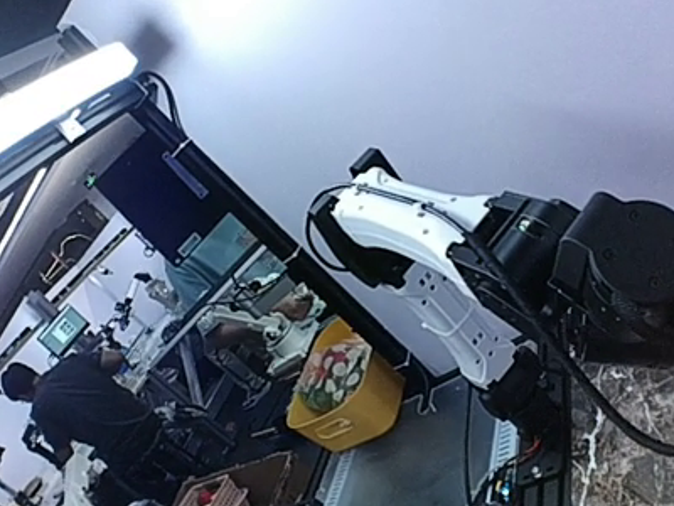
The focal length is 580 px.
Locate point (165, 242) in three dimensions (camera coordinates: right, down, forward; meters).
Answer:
(-0.322, -0.020, 1.056)

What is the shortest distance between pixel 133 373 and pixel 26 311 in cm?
90.0

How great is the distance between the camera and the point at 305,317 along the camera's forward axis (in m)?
1.575

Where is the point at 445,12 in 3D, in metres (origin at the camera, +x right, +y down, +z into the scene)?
(0.141, -0.307, 0.689)

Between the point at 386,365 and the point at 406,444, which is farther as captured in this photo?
the point at 386,365

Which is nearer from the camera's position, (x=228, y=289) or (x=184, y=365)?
(x=228, y=289)

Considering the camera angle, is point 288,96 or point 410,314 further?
point 410,314

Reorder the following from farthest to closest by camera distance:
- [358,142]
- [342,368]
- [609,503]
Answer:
[342,368]
[358,142]
[609,503]

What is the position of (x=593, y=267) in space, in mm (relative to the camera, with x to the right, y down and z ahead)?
(128, 7, 268)

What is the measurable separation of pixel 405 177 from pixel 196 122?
0.335 m

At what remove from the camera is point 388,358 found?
3.415ft

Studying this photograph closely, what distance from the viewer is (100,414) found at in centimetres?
263.3

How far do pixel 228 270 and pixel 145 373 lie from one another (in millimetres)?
2663

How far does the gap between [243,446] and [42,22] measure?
297.7 cm

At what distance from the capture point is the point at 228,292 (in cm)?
114.2

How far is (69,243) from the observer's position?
12.873 feet

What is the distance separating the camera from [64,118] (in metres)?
0.678

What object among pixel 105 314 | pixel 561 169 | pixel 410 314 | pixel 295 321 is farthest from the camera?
pixel 105 314

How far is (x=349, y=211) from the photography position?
52.1cm

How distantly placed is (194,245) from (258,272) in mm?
134

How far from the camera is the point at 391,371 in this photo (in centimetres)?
105.7

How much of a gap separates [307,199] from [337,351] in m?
0.384

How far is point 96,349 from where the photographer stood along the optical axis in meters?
3.082
